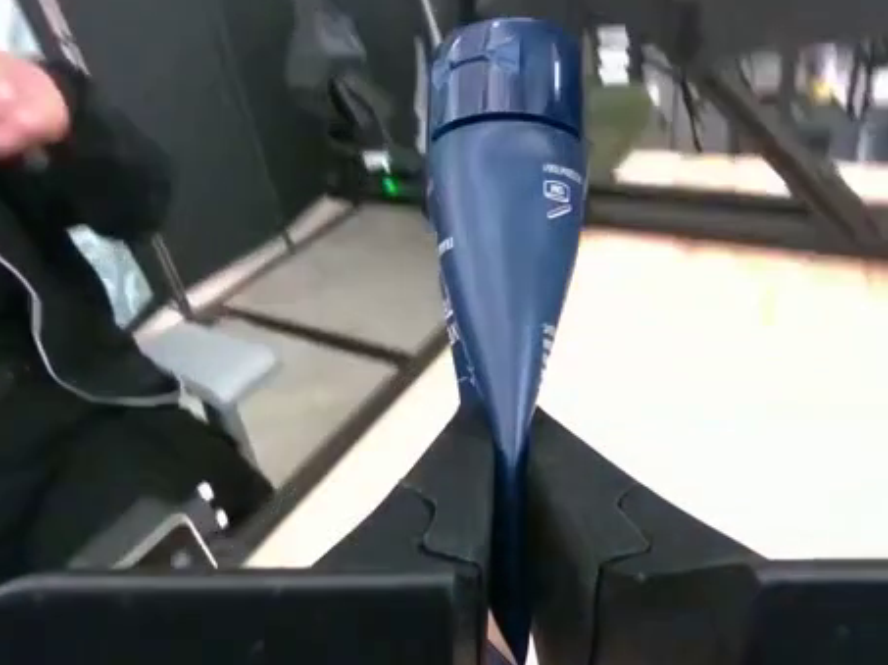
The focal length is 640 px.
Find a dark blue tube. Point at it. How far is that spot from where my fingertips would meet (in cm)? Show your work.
Where the fingertips would meet: pixel (511, 437), depth: about 10.9 cm
Dark blue tube: pixel (506, 155), depth: about 10.3 cm
Ahead = object depth - fingertip depth = 10.3 - 10.9 = -0.6 cm
Right of the fingertips: about -0.1 cm
Down from the fingertips: about -4.6 cm
Straight-line distance = sqrt(ahead^2 + right^2 + down^2) = sqrt((-0.6)^2 + (-0.1)^2 + (-4.6)^2) = 4.6 cm
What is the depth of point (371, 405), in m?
0.40
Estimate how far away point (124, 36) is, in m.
1.98
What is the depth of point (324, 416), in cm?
168.4
